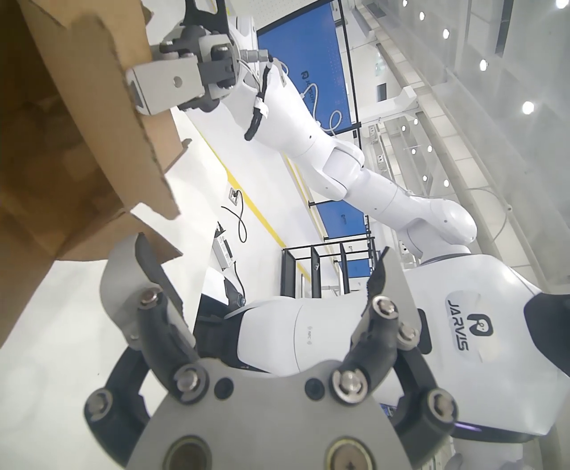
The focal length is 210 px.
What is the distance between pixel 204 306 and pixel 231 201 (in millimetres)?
1136

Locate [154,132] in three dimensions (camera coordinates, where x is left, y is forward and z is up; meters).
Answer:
(0.061, 0.107, 0.055)

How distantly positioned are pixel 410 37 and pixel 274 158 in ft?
16.460

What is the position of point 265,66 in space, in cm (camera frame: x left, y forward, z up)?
(0.8, 22.5, 18.7)

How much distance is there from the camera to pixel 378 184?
43.4cm

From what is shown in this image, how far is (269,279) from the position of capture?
2.266m

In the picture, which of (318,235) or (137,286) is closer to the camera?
(137,286)

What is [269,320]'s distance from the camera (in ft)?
1.835

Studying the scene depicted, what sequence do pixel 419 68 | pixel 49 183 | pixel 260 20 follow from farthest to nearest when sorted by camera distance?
pixel 419 68 → pixel 260 20 → pixel 49 183

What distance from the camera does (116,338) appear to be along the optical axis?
0.319 m

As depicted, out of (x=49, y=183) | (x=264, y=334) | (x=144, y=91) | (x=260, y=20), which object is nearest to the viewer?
(x=144, y=91)

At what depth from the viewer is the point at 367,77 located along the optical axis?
16.545 ft

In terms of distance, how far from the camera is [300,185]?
12.555 feet

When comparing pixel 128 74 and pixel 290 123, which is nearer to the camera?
pixel 128 74

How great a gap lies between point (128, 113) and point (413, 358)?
14.9 centimetres

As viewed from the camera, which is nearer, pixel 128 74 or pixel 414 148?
pixel 128 74

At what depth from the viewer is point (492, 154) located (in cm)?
351.1

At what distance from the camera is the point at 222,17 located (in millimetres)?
177

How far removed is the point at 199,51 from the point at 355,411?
7.40 inches

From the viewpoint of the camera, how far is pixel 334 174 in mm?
403

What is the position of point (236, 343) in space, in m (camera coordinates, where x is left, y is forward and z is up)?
(0.105, 0.621, -0.309)

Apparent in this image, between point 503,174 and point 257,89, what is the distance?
5195 mm

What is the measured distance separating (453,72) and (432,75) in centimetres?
60.2
